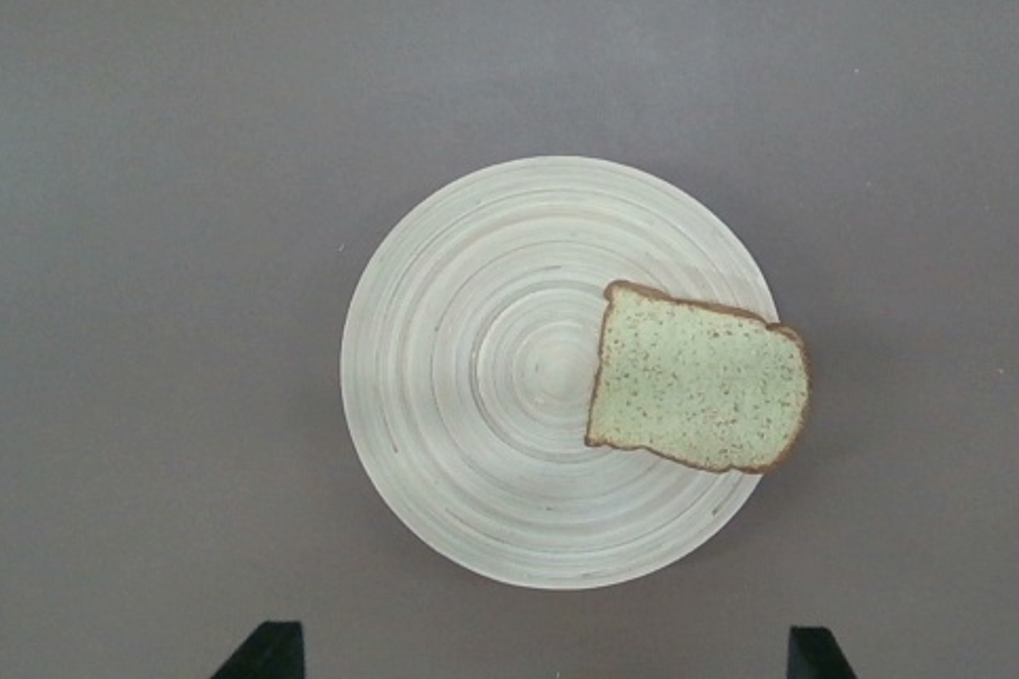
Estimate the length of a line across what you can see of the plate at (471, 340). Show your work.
Actual size ≈ 30.0 cm
Opposite edges: (532, 587), (577, 157)
Apparent size = √((577 − 532)² + (587 − 157)²) = 432 px
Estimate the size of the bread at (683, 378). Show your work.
Actual size ≈ 13.8 cm
Opposite edges: (599, 361), (806, 405)
Apparent size = √((806 − 599)² + (405 − 361)²) = 212 px
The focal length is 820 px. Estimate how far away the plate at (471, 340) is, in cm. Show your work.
Depth = focal length × actual size ÷ apparent size = 820 × 30.0 ÷ 432 = 56.9 cm
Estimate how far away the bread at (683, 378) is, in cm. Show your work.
Depth = focal length × actual size ÷ apparent size = 820 × 13.8 ÷ 212 = 53.4 cm
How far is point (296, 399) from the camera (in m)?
0.589
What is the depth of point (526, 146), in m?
0.557
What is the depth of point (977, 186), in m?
0.556
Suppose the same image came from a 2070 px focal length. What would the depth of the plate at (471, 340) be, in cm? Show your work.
Depth = focal length × actual size ÷ apparent size = 2070 × 30.0 ÷ 432 = 143.8 cm
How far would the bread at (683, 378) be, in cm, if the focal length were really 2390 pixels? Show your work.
Depth = focal length × actual size ÷ apparent size = 2390 × 13.8 ÷ 212 = 155.6 cm
